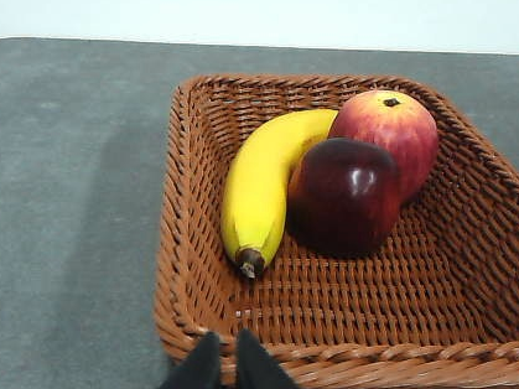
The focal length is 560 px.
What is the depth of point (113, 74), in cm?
62.2
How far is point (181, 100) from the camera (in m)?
0.388
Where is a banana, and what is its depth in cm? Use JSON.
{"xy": [259, 188], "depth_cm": 32.2}
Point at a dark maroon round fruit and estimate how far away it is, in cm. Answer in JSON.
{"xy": [343, 196], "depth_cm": 30.9}
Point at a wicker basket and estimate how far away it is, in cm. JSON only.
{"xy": [367, 361], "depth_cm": 20.9}
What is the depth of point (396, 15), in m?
0.714
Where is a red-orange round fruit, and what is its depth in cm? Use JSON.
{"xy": [390, 131], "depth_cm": 34.1}
